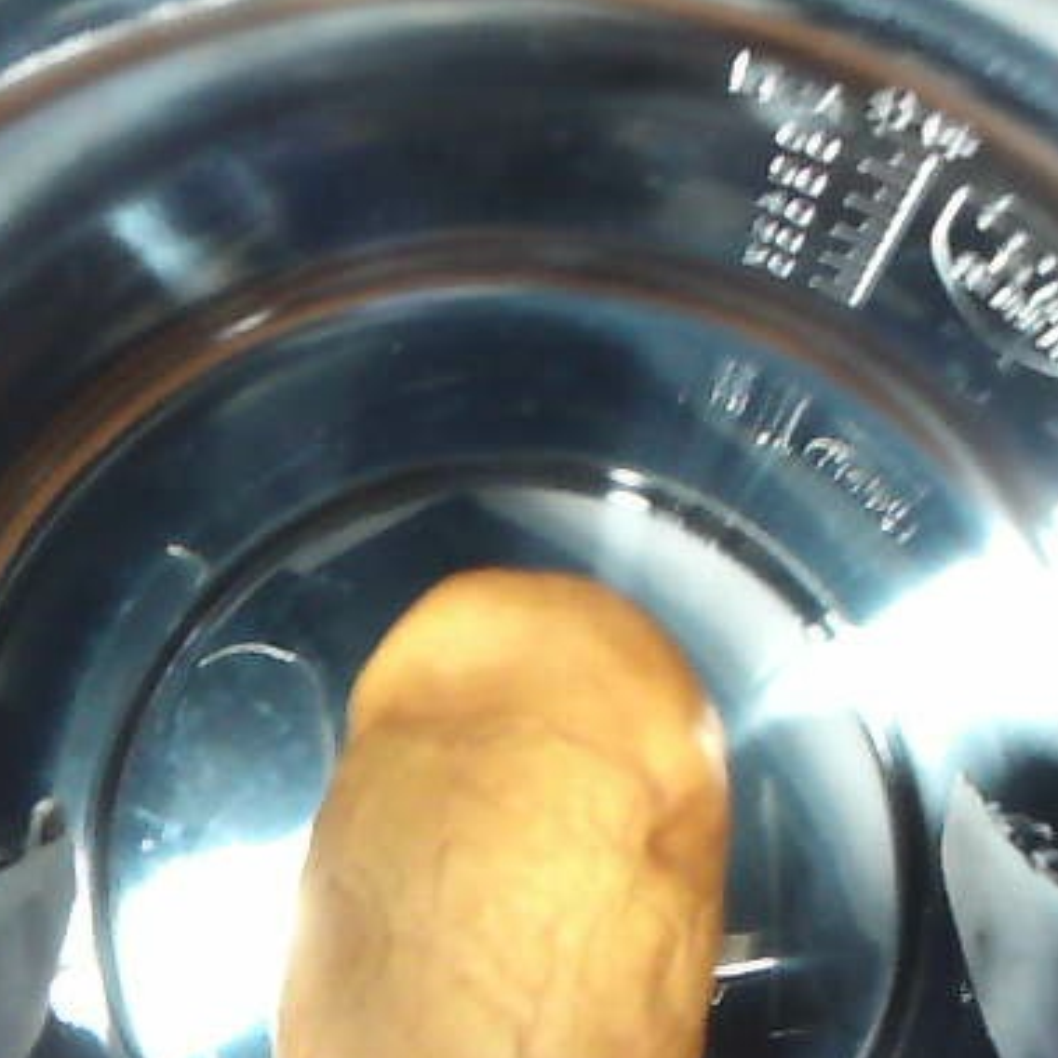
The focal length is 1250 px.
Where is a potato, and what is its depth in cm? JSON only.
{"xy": [495, 992], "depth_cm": 10.0}
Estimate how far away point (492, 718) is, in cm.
11.5
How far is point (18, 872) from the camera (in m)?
0.097
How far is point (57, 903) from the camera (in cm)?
10.6
